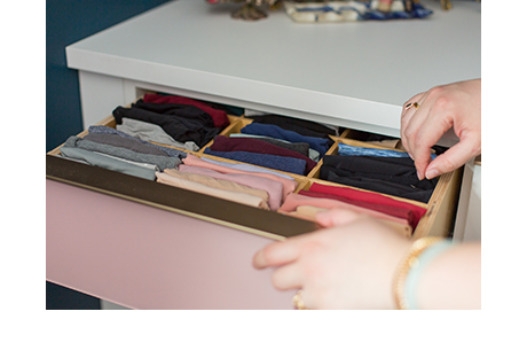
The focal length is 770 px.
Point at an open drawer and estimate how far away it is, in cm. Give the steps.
Location: (242, 212)
Opposite edges: (46, 174), (455, 209)
Apparent span = √((455 - 46)² + (209 - 174)²) = 410 px
True span ≈ 44.2 cm
Depth = focal length × true span / apparent span = 770 × 44.2 / 410 = 83.0 cm
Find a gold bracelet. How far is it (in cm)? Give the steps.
Location: (407, 267)
Opposite edges: (395, 303), (424, 238)
Apparent span = √((424 - 395)² + (303 - 238)²) = 71 px
True span ≈ 6.2 cm
Depth = focal length × true span / apparent span = 770 × 6.2 / 71 = 67.2 cm
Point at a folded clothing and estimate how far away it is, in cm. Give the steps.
Location: (332, 204)
Opposite edges: (285, 199), (407, 220)
Apparent span = √((407 - 285)² + (220 - 199)²) = 124 px
True span ≈ 14.2 cm
Depth = focal length × true span / apparent span = 770 × 14.2 / 124 = 88.2 cm
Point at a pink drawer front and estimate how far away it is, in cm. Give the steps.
Location: (151, 255)
Opposite edges: (46, 227), (293, 294)
Apparent span = √((293 - 46)² + (294 - 227)²) = 256 px
True span ≈ 28.7 cm
Depth = focal length × true span / apparent span = 770 × 28.7 / 256 = 86.3 cm
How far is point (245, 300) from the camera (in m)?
0.825
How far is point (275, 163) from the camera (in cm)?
101.4
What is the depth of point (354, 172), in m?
1.018
